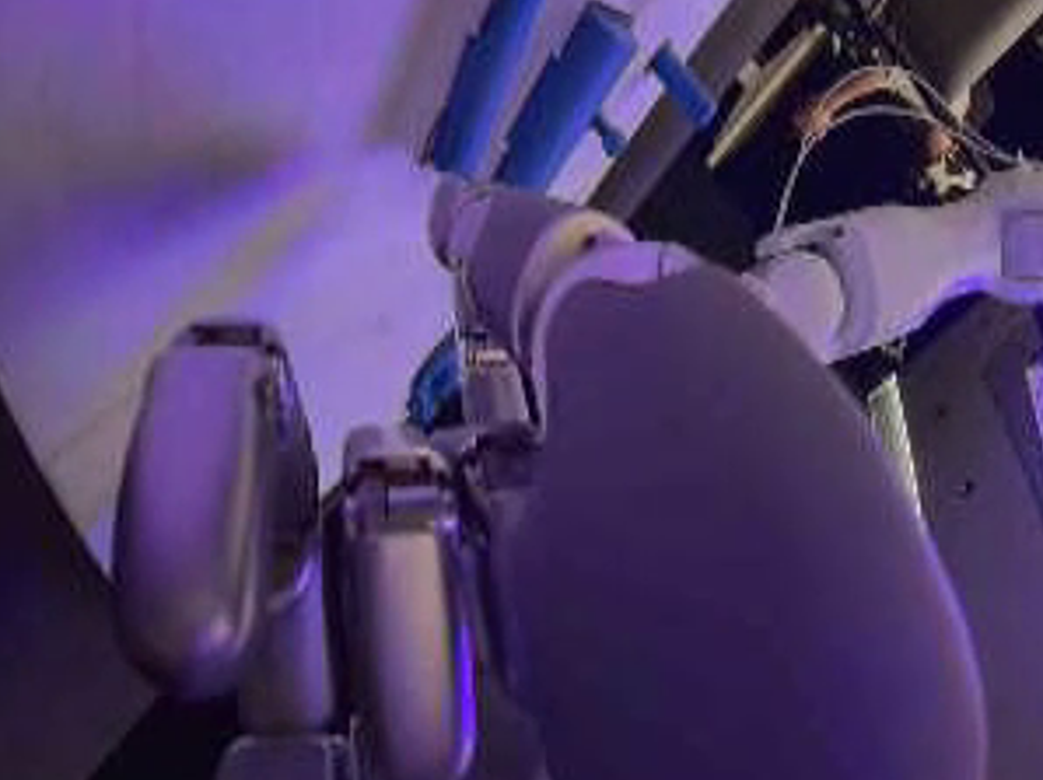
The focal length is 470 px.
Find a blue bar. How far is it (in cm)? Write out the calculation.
Pixel: (568, 92)
Edges: (534, 84), (592, 117)
Size in pixels = √((592 − 534)² + (117 − 84)²) = 67 px
Actual size ≈ 2.1 cm
Depth = focal length × actual size ÷ size in pixels = 470 × 2.1 ÷ 67 = 14.7 cm
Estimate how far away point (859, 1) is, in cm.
56.4
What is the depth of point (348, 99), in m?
0.104
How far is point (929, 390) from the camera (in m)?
2.291
